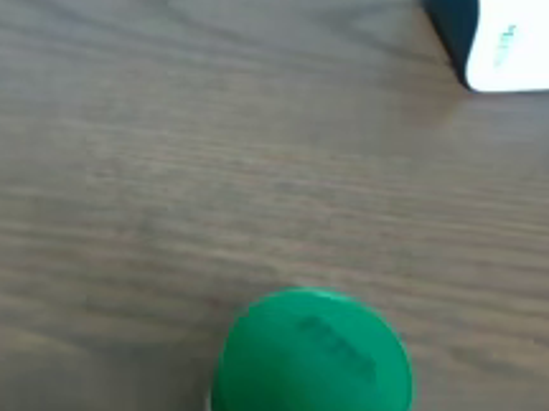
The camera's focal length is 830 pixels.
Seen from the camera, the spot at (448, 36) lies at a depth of 21 inches.
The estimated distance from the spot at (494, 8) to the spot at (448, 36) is 2 inches.
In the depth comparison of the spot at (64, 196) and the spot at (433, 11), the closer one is the spot at (64, 196).
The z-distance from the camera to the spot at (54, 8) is 20 inches.
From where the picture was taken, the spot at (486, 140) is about 19 inches away.
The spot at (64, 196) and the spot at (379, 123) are 7 inches apart.
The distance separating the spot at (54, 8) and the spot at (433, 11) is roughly 9 inches.
